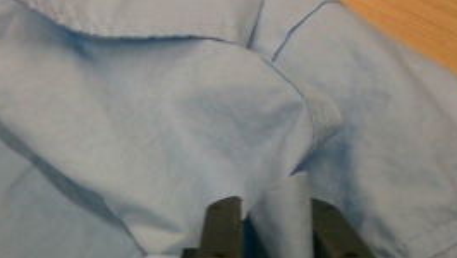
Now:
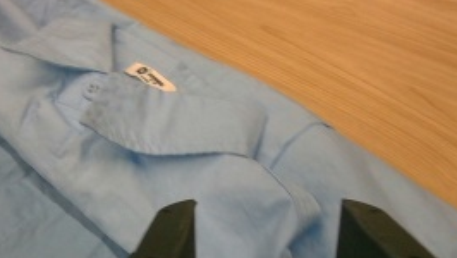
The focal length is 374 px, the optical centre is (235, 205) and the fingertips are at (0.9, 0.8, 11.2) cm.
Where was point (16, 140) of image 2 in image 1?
out of view
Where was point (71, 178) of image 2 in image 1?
out of view
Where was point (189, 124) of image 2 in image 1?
[155, 1]
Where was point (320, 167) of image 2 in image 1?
[340, 58]
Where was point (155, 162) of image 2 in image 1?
[107, 52]
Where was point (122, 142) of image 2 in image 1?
[53, 17]
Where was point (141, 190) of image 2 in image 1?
[88, 88]
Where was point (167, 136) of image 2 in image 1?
[122, 13]
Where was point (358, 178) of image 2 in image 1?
[392, 73]
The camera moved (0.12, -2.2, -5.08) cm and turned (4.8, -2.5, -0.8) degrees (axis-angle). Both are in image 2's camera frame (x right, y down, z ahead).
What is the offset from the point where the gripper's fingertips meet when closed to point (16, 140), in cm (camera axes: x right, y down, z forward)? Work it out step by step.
In image 1: out of view, so can't triangulate
Depth ≈ 19.8 cm
Right of the camera = (x − centre x) × depth ÷ focal length = (16 − 235) × 19.8 ÷ 374 = -11.6 cm
Down from the camera = (y − centre y) × depth ÷ focal length = (140 − 205) × 19.8 ÷ 374 = -3.4 cm
Offset = (right, down, depth) − fingertips = (-11.6, -3.4, 19.8) − (0.9, 0.8, 11.2) = (-12.5, -4.2, 8.6) cm
If I closed now, would that point be between the fingertips? no
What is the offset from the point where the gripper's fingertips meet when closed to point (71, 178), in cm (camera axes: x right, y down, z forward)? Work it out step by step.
In image 1: out of view, so can't triangulate
Depth ≈ 18.7 cm
Right of the camera = (x − centre x) × depth ÷ focal length = (71 − 235) × 18.7 ÷ 374 = -8.2 cm
Down from the camera = (y − centre y) × depth ÷ focal length = (178 − 205) × 18.7 ÷ 374 = -1.3 cm
Offset = (right, down, depth) − fingertips = (-8.2, -1.3, 18.7) − (0.9, 0.8, 11.2) = (-9.1, -2.1, 7.5) cm
If I closed now, would that point be between the fingertips? no
